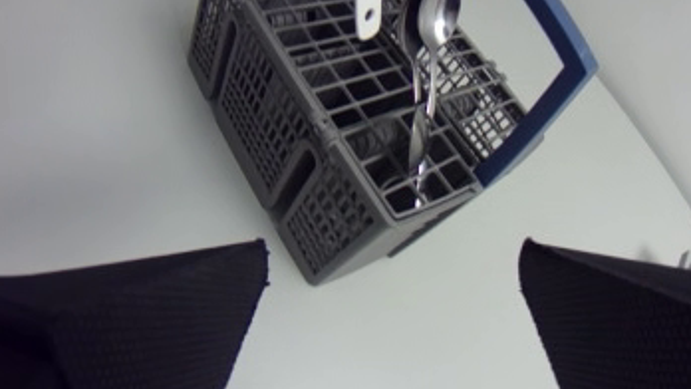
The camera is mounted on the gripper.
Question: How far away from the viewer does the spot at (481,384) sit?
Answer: 31.1 centimeters

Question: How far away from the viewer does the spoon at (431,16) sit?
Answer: 23.0 centimeters

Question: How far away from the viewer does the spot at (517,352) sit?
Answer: 33.5 centimeters

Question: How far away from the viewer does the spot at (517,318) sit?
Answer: 35.1 centimeters

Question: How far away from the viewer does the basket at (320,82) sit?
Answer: 23.8 centimeters

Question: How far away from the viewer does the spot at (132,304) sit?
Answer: 6.2 centimeters

